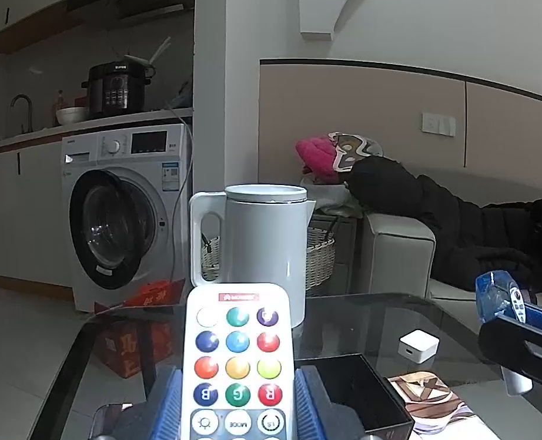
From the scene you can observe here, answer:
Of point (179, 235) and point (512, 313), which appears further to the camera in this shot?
point (179, 235)

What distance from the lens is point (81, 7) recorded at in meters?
1.504

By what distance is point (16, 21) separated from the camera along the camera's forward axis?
1553 millimetres

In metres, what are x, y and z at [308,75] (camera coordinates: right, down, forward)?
(0.192, -0.721, 1.690)

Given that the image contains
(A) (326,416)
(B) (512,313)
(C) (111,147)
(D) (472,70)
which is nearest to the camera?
(A) (326,416)

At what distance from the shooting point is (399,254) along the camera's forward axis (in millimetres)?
967

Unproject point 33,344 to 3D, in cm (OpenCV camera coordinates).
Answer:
(-97.5, 47.9, 118.7)

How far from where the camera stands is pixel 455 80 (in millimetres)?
1539

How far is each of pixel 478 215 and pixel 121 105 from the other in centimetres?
152.1

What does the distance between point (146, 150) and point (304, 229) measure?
0.922m

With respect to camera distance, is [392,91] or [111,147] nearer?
[111,147]

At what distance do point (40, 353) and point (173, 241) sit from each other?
2.329 feet

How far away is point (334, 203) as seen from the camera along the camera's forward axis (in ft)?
4.610

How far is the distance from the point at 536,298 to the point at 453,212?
43.6 cm

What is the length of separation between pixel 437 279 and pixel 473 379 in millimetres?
693

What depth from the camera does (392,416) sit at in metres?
0.274

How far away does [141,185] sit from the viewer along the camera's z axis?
1315 millimetres

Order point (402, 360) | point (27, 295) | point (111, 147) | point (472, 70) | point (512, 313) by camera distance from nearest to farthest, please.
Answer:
point (512, 313) < point (402, 360) < point (111, 147) < point (472, 70) < point (27, 295)

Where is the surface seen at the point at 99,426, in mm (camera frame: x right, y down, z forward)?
(-180, 212, 302)

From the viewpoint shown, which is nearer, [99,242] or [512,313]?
[512,313]

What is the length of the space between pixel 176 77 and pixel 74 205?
0.903 meters

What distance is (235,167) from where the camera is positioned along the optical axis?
1.430 meters

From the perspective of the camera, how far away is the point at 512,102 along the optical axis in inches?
58.11
